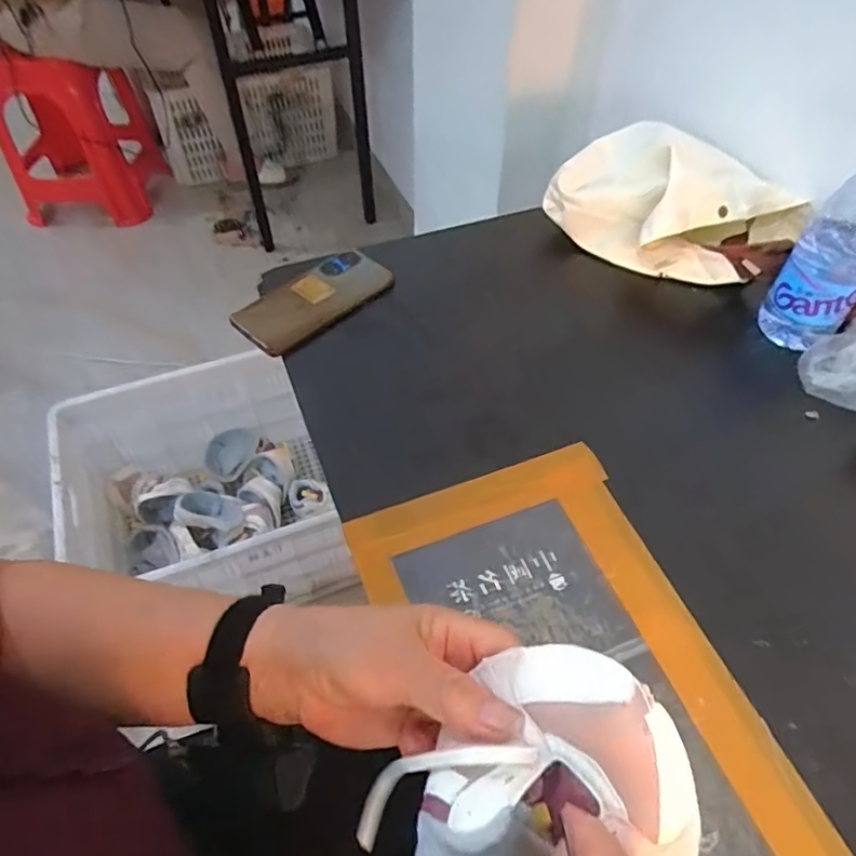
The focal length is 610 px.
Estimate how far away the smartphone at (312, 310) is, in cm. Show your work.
Opposite edges: (249, 340), (374, 261)
Physical size across the line of sight ≈ 15.5 cm
Size in pixels = √((374 − 249)² + (340 − 261)²) = 148 px
Distance from the camera = focal length × physical size / size in pixels = 610 × 15.5 / 148 = 63.9 cm
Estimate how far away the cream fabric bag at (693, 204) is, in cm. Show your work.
Opposite edges: (565, 161), (775, 265)
Physical size across the line of sight ≈ 25.2 cm
Size in pixels = √((775 − 565)² + (265 − 161)²) = 234 px
Distance from the camera = focal length × physical size / size in pixels = 610 × 25.2 / 234 = 65.7 cm
